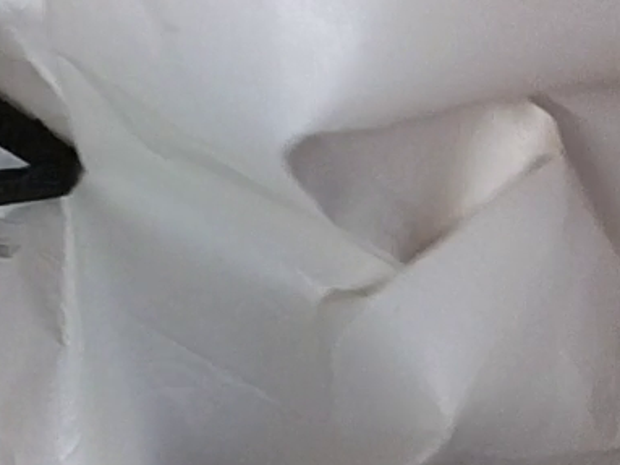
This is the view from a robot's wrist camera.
lens-to-surface at x=118, y=133 distance (centimetres): 14.2
deeper object, the surface at x=81, y=247 vs the surface at x=573, y=402: surface at x=81, y=247
more distant: the surface at x=68, y=247 or the surface at x=581, y=311: surface at x=68, y=247
